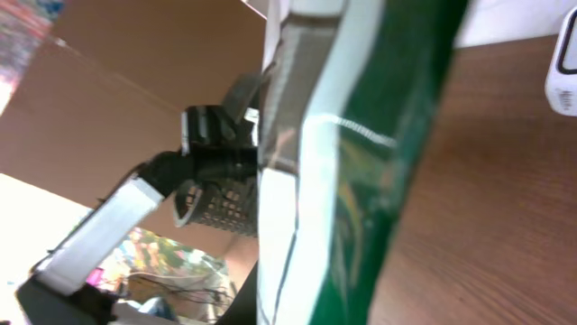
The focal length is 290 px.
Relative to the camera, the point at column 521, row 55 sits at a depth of 48.8 cm.
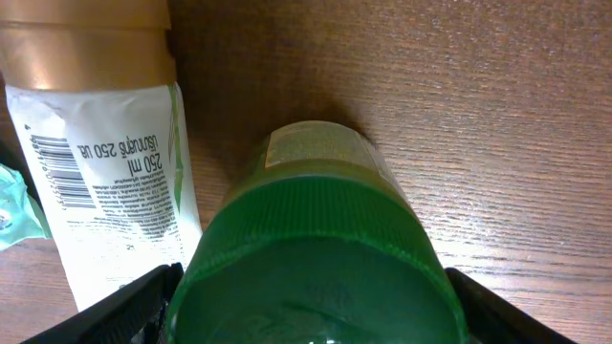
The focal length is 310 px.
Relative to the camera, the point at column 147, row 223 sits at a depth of 10.7 cm.
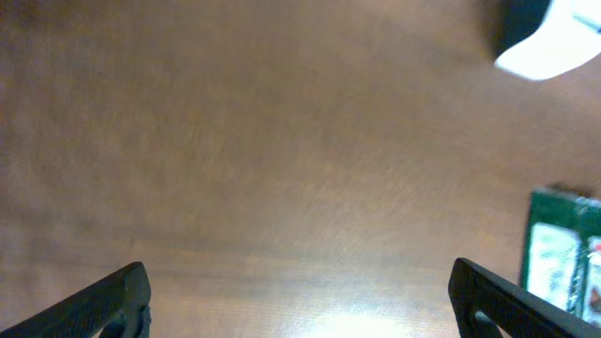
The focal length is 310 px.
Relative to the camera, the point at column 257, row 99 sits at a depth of 25.0 cm.
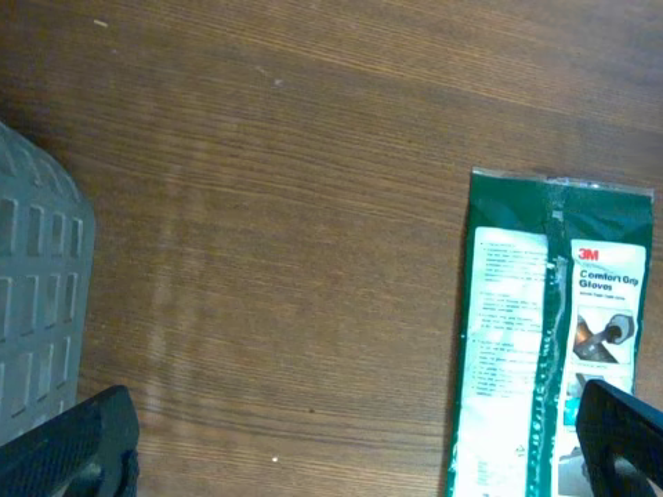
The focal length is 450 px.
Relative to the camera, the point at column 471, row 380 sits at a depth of 31.3 cm.
